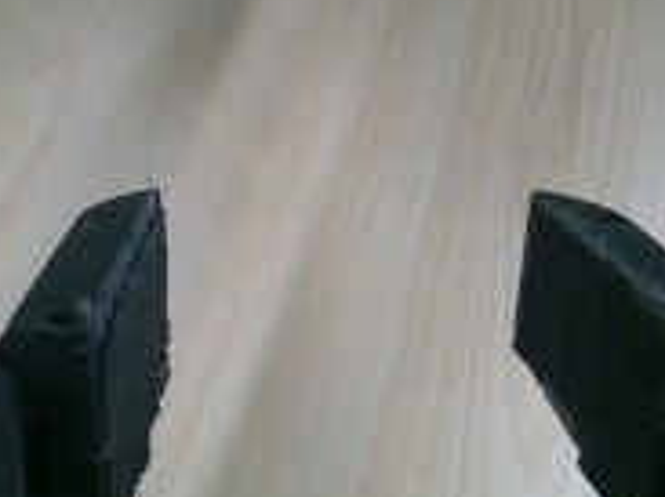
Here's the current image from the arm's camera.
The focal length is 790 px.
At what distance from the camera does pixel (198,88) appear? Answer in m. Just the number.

0.25

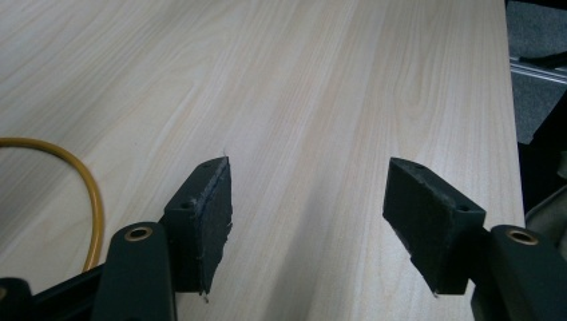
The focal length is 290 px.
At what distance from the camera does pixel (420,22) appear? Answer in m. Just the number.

0.26

